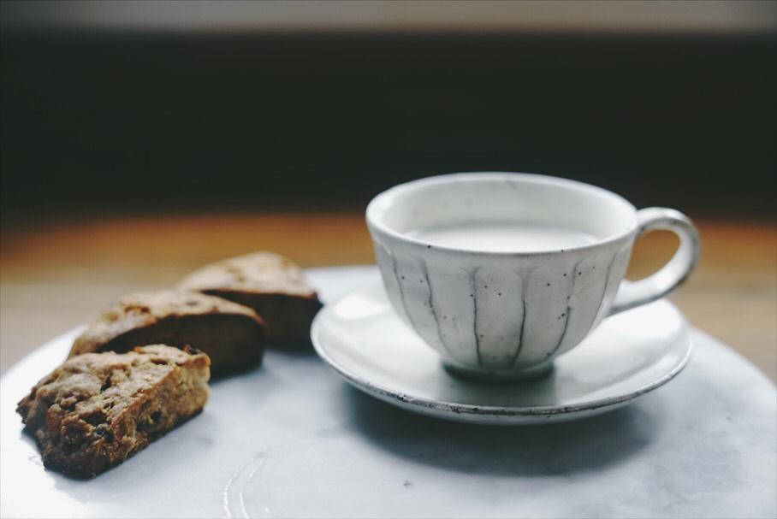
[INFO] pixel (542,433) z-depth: 20.3 inches
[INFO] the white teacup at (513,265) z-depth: 19.6 inches
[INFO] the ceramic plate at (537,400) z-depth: 20.7 inches
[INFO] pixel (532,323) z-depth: 20.2 inches
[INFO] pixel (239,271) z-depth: 23.8 inches
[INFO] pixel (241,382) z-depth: 21.9 inches
